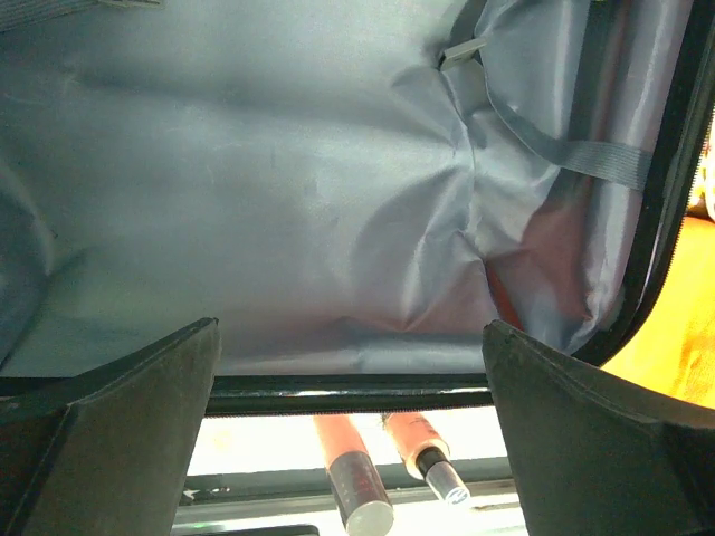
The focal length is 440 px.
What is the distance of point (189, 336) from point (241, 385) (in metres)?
0.088

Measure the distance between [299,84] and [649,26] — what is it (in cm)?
21.2

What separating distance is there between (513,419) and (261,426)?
260 millimetres

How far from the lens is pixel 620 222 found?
27.5cm

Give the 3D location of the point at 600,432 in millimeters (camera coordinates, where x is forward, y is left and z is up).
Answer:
(78, -44, -29)

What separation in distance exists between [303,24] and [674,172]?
0.240 m

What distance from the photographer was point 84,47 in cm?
22.9

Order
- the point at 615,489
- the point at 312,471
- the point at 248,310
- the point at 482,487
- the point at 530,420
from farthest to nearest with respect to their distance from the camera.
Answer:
the point at 482,487 > the point at 312,471 > the point at 248,310 > the point at 530,420 > the point at 615,489

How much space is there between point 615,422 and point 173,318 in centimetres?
23.3

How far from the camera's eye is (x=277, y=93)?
26.3 cm

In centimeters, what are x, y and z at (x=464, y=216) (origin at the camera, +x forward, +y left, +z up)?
(30.6, -7.3, 4.1)

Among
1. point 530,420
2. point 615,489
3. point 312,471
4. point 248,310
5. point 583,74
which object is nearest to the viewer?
point 615,489

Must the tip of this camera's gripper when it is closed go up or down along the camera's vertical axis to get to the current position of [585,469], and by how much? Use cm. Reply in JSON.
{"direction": "down", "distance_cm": 1.9}

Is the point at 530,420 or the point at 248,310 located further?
the point at 248,310

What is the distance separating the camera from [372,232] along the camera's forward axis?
29.0 centimetres

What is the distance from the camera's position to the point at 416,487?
1.362 feet

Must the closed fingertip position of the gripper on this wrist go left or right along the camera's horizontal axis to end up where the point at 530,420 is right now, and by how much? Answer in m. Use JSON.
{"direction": "right", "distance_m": 0.047}

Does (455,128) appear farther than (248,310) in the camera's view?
Yes

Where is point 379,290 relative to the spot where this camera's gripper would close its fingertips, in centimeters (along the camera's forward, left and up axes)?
(13.2, -1.6, 0.8)

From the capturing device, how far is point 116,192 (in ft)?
0.837

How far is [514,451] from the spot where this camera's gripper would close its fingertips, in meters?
0.063

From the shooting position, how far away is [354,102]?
0.911 ft

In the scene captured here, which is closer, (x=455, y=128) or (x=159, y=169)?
(x=159, y=169)

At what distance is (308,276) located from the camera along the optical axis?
279mm

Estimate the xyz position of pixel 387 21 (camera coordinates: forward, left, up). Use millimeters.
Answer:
(276, -17, 162)

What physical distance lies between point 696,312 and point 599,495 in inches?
16.40

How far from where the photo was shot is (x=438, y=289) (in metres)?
0.294
